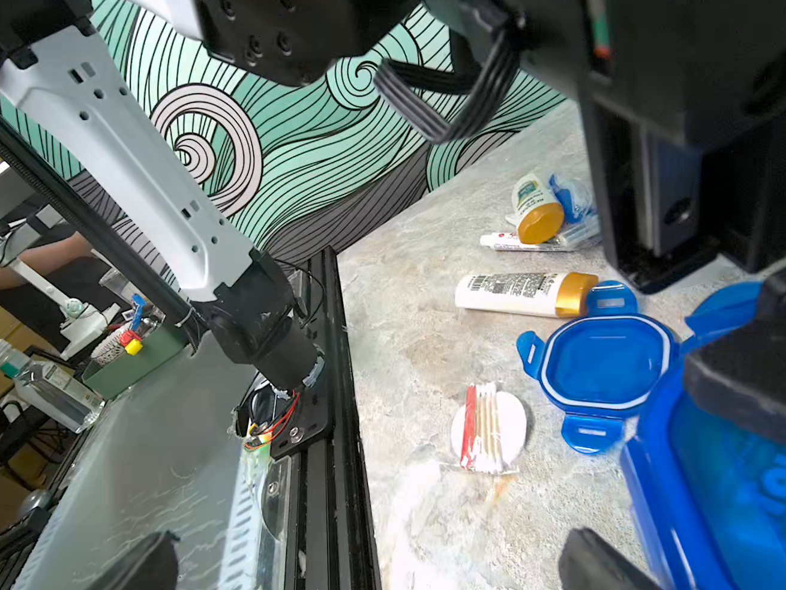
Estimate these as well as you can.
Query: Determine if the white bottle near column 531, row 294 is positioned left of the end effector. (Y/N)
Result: N
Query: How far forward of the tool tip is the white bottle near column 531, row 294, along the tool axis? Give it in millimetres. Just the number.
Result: 254
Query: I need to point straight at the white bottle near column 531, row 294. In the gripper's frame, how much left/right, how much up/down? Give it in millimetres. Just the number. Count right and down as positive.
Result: (141, 45)
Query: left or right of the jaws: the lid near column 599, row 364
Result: right
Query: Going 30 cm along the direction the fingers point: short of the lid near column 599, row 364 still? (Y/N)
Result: N
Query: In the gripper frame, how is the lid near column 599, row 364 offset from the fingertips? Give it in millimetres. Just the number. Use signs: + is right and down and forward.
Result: (167, 66, 183)
